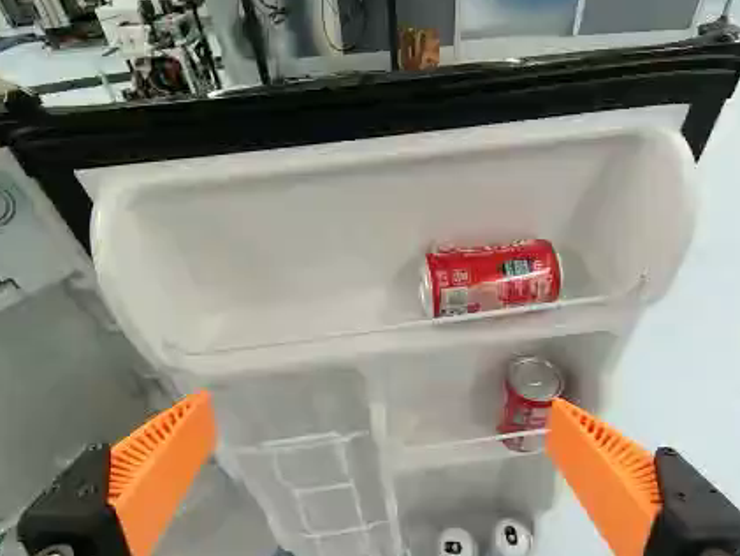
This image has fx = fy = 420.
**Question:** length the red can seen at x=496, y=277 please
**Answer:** About 9.8 cm

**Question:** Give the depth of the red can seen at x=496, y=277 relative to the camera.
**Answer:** About 31.0 cm

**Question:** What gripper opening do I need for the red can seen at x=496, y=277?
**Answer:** About 4.8 cm

